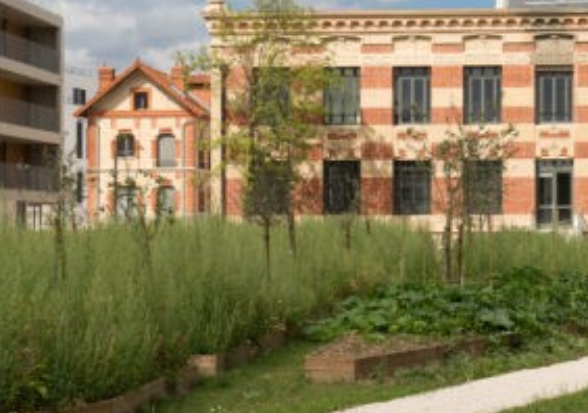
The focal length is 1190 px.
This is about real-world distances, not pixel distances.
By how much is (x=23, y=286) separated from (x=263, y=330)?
164 inches

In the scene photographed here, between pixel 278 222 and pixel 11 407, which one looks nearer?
pixel 11 407

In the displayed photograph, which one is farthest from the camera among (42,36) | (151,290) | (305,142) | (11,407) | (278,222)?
(42,36)

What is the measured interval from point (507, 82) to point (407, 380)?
3758 cm

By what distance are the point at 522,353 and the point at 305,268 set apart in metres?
4.48

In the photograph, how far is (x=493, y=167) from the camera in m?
38.9

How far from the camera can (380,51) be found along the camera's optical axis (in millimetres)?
50675

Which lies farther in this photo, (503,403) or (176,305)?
(176,305)

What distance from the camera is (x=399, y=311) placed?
1633cm

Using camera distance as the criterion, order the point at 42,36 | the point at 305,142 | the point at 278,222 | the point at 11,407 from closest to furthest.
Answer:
1. the point at 11,407
2. the point at 278,222
3. the point at 305,142
4. the point at 42,36

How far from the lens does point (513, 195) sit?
162ft

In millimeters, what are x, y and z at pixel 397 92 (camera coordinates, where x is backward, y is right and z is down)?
(-50721, 4395, -4843)

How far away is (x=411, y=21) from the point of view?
165 ft

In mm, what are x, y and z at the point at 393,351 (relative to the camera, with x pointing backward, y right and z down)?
(-14316, 1182, 1715)

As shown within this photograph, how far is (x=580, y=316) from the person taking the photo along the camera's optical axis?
58.0 feet

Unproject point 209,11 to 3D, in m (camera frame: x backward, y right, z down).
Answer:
(-50.86, -3.59, -8.28)

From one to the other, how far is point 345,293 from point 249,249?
2.06 m

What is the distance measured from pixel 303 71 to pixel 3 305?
3770 cm

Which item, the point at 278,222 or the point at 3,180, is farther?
the point at 3,180

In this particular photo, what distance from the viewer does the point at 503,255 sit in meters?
22.4

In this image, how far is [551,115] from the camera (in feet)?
163

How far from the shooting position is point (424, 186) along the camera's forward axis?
165 feet

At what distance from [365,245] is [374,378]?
7772 mm
